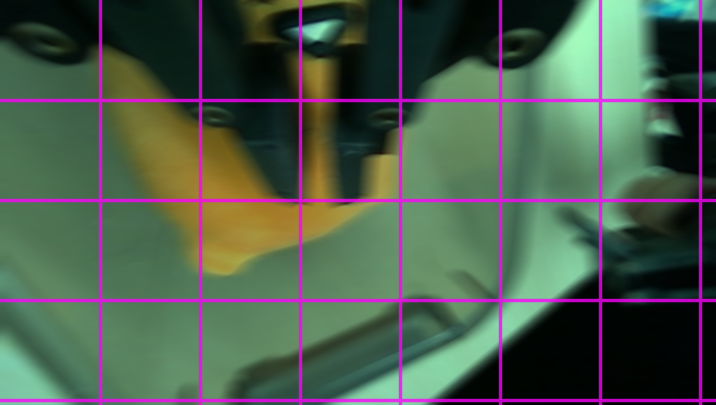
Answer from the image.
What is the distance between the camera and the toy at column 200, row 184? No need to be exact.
approx. 11 cm
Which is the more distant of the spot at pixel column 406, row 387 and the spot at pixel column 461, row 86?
the spot at pixel column 406, row 387
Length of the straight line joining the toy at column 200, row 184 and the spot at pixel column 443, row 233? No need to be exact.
approx. 24 cm
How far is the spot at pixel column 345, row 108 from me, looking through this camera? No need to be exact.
approx. 8 cm
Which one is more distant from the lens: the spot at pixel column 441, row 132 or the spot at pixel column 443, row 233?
the spot at pixel column 443, row 233
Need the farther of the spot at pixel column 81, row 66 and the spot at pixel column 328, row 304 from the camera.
the spot at pixel column 328, row 304
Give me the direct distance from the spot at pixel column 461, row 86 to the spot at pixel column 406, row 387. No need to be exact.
approx. 30 cm
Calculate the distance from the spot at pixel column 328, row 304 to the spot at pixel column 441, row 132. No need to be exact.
approx. 16 cm
